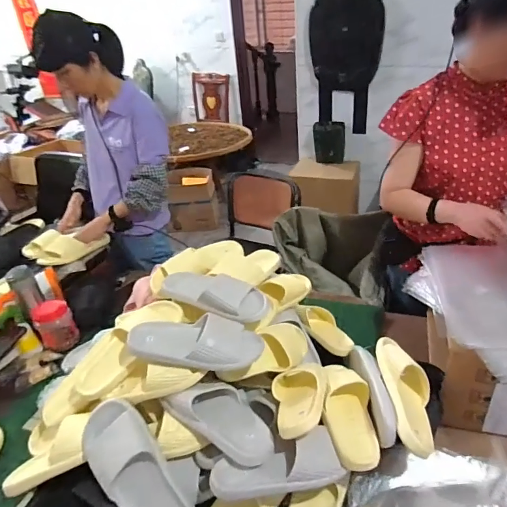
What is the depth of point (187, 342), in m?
0.759
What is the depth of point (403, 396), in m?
0.775
